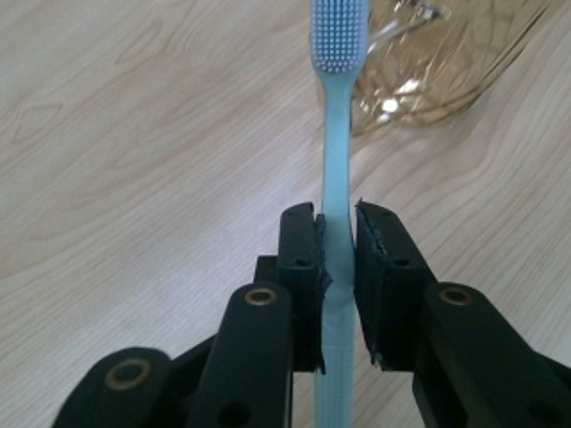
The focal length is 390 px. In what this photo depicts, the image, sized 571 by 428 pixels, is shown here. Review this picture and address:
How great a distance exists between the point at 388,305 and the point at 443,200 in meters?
0.133

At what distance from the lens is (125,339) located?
18.6 cm

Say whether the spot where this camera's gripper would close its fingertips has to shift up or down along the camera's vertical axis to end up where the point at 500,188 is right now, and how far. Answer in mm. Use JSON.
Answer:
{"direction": "up", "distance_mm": 21}

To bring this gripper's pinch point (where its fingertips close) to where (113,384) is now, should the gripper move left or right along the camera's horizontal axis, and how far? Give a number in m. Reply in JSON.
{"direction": "left", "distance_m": 0.037}

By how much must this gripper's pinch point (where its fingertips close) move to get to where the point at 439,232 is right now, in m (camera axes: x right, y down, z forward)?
(0.064, 0.002, 0.077)

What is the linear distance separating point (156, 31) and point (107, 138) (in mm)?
69

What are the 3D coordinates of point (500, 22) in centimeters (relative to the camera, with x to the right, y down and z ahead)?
(12.3, -10.9, 21.6)

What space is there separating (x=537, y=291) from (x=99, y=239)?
8.55 inches

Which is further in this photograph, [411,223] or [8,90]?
[8,90]

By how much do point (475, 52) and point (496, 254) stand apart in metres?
0.108

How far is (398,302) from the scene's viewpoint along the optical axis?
78 millimetres

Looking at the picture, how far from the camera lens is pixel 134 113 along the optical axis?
0.697ft

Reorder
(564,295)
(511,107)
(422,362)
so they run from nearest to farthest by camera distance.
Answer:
(422,362) → (564,295) → (511,107)

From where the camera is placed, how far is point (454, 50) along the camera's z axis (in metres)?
0.191

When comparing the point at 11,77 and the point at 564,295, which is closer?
the point at 564,295

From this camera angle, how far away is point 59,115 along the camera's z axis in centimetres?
21.4

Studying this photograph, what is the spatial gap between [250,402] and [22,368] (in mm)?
187

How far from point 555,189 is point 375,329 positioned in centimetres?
16.7

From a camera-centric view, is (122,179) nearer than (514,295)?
No

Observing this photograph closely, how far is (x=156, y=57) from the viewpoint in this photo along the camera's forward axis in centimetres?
22.0

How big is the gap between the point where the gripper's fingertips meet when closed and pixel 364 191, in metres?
0.090

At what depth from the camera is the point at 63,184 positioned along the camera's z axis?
0.205 meters

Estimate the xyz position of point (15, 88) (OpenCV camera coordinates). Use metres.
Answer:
(-0.151, -0.070, 0.219)

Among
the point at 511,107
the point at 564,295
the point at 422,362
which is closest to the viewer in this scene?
the point at 422,362

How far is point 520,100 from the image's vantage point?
0.204 metres

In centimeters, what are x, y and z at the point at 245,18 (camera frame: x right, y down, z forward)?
(-2.3, -11.3, 22.3)

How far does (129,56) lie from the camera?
221 millimetres
